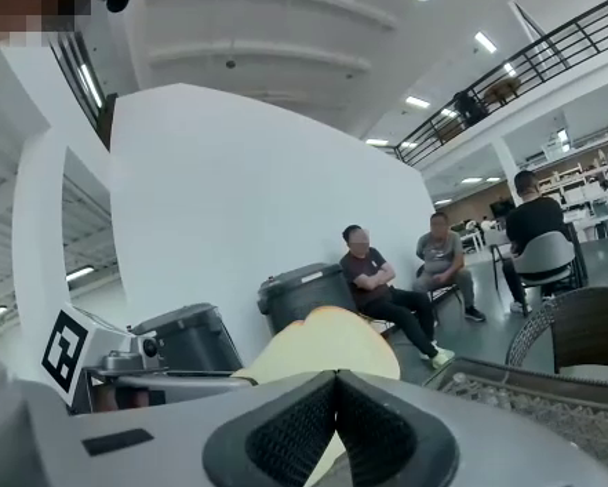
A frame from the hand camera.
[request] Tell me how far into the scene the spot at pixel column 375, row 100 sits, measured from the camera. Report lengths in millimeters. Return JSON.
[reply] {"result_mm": 5565}
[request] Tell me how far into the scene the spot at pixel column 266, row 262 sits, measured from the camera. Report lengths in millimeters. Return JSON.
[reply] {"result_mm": 1851}
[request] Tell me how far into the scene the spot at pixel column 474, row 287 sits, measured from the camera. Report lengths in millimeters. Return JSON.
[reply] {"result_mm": 2477}
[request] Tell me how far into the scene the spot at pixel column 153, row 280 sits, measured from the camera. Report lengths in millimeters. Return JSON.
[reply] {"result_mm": 1562}
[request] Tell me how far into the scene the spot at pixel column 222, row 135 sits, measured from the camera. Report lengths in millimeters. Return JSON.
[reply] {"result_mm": 2070}
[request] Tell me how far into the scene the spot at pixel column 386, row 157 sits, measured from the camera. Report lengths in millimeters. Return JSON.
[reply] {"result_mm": 2803}
